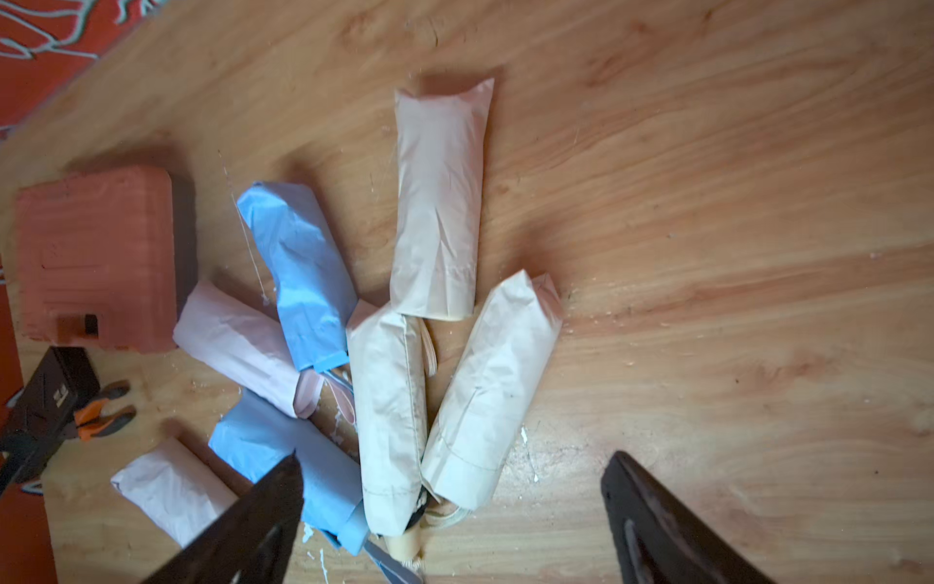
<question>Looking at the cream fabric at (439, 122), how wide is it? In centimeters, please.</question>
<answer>6.3 cm</answer>
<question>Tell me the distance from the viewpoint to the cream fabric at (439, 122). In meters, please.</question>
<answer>0.239 m</answer>
